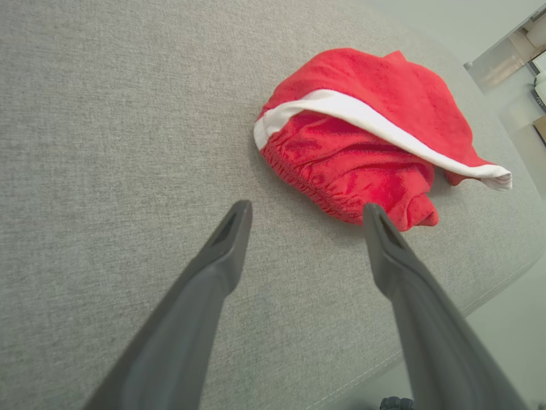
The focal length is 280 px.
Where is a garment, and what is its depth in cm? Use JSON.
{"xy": [360, 123], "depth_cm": 16.5}
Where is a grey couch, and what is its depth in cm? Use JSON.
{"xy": [103, 94], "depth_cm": 15.9}
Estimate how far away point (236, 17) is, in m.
0.247
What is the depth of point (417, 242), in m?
0.262
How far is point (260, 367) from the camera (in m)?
0.162
